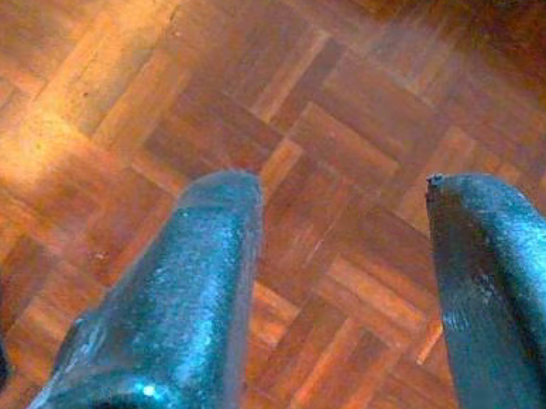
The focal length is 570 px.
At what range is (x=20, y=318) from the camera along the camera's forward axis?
67.9 cm

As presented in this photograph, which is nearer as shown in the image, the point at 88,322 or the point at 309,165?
the point at 88,322

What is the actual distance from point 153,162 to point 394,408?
421mm

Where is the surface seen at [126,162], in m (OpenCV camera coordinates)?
(-0.172, -0.050, 0.675)

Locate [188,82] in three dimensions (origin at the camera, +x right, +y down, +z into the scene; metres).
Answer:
(-0.101, -0.146, 0.673)

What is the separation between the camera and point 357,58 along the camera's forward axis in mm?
681

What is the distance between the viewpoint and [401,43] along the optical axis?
0.68 meters

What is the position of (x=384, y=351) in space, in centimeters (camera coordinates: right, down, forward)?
(13.8, 18.1, 70.7)

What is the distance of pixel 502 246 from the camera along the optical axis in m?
0.07

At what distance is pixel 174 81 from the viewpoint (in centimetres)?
67.2

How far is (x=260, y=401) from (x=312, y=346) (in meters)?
0.09

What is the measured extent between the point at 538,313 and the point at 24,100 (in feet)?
2.29

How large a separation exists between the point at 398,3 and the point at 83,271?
497mm

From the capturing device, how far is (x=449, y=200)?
8.8 centimetres

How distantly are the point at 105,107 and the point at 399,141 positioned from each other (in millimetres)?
357

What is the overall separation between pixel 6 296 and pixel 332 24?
49.8 cm

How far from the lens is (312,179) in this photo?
688 mm

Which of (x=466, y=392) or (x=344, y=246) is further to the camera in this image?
(x=344, y=246)

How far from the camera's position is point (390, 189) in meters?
0.69

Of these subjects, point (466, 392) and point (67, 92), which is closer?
point (466, 392)

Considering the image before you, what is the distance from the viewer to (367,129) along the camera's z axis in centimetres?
68.8
